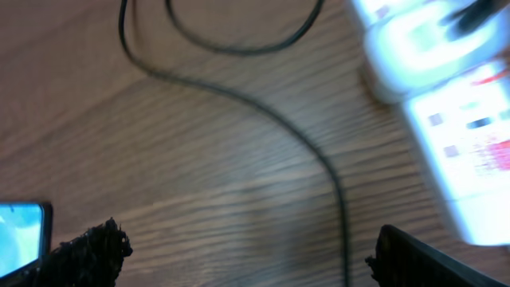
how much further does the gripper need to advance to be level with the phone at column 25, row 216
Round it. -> 12 cm
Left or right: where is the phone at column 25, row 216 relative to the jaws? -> left
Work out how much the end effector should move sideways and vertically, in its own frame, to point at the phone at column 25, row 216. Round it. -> left by 22 cm, down by 10 cm
